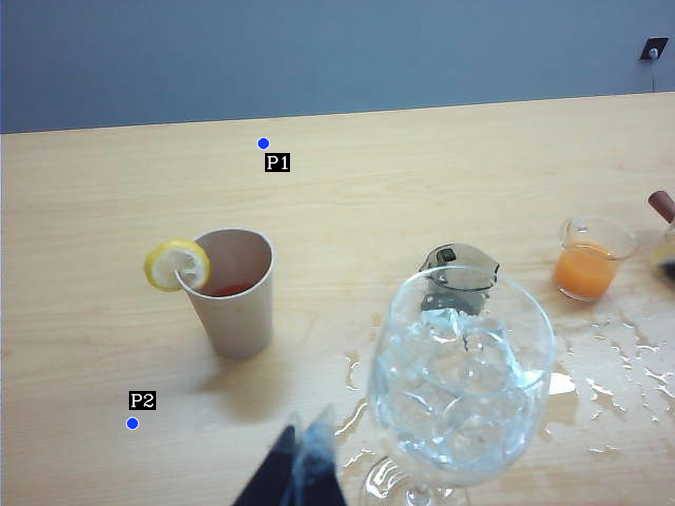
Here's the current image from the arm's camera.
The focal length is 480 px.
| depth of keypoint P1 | 650 millimetres |
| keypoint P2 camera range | 364 millimetres |
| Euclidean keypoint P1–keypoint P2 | 401 millimetres |
